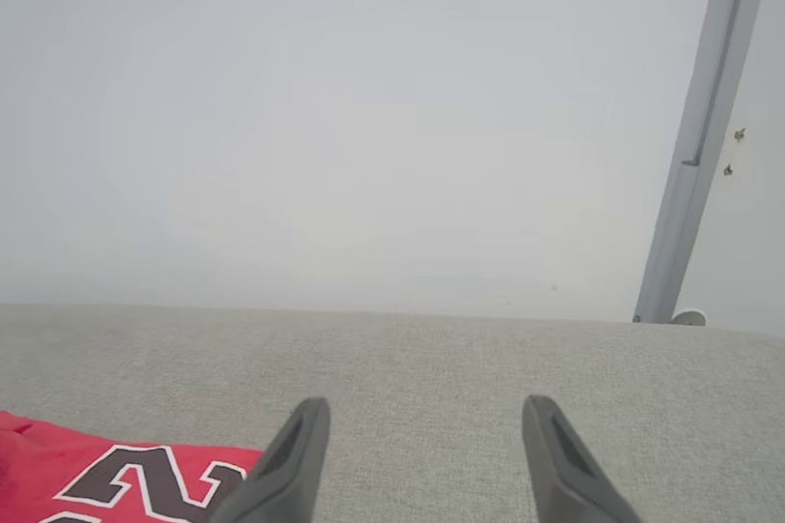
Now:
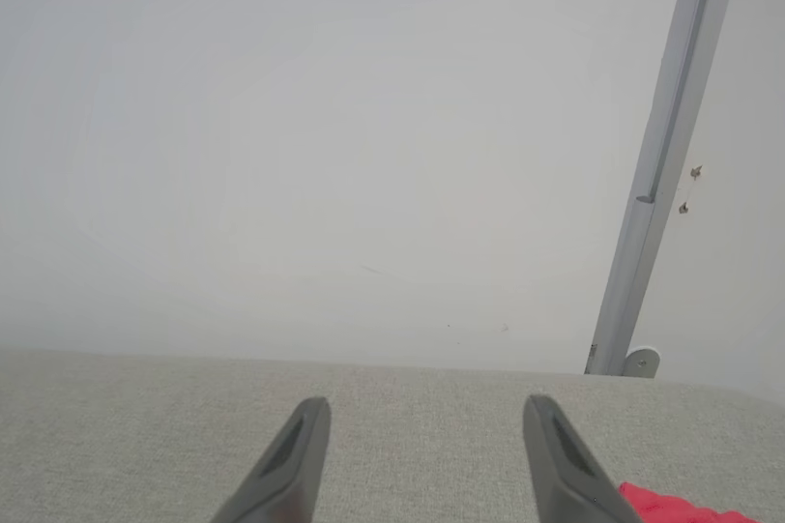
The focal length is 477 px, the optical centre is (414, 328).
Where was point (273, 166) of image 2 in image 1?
[343, 141]
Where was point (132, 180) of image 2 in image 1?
[221, 157]
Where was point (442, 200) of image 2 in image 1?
[495, 167]
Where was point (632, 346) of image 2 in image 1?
[679, 307]
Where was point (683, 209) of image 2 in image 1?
[727, 171]
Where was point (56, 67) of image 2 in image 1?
[160, 58]
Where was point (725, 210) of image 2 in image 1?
[770, 171]
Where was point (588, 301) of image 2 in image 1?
[634, 261]
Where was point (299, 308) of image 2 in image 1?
[363, 272]
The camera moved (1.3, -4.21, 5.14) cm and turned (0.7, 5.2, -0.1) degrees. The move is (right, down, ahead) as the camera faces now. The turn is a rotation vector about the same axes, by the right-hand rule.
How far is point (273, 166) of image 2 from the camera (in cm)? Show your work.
Same point in image 1: (343, 141)
Lens distortion: small
Without the rotation = (343, 141) rotated by (-0.7, -5.2, 0.1) degrees = (299, 144)
Shift in x = 299 - 273 = 26 px
Pixels from centre = 299 - 414 = -115 px
Depth = (focal length * move right - pixels from centre * move ahead) / shift = (477 * 1.3 - (-115) * 5.14) / 26 = (620.1 - (-591.1)) / 26 = 1211.2 / 26 = 46.6 cm
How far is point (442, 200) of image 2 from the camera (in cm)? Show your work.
Same point in image 1: (495, 167)
Lens distortion: small
Without the rotation = (495, 167) rotated by (-0.7, -5.2, 0.1) degrees = (451, 175)
Shift in y = 175 - 200 = -25 px
Pixels from centre = 175 - 328 = -153 px
Depth = (focal length * move down - pixels from centre * move ahead) / shift = (477 * (-4.21) - (-153) * 5.14) / (-25) = (-2008.17 - (-786.42)) / (-25) = -1221.75 / (-25) = 48.9 cm
